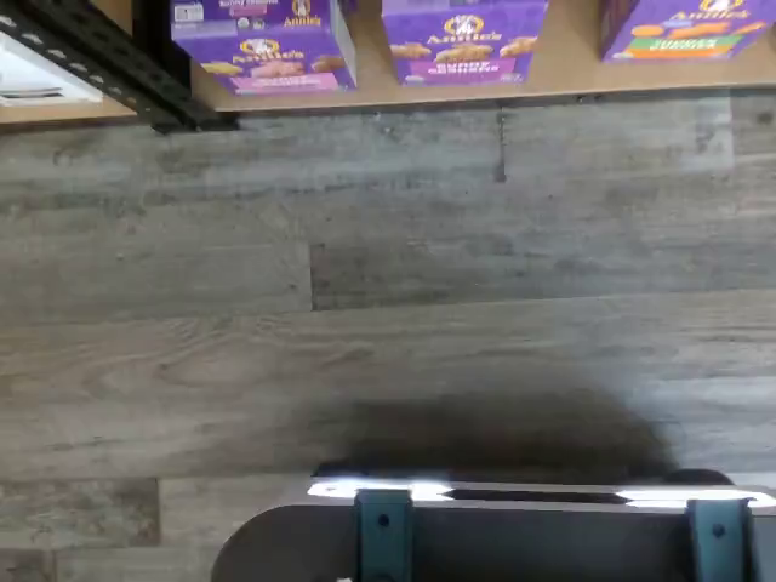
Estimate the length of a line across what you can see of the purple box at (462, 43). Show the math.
Real size ≈ 13.4 cm
Edge pixels: (391, 43), (535, 43)
Apparent size = 535 − 391 = 144 px
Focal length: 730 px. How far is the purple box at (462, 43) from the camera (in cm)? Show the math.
Depth = focal length × real size / apparent size = 730 × 13.4 / 144 = 67.9 cm
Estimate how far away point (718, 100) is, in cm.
85.6
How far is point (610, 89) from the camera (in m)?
0.80
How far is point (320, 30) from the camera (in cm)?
62.4
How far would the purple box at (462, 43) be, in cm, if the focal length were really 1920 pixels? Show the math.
Depth = focal length × real size / apparent size = 1920 × 13.4 / 144 = 178.7 cm
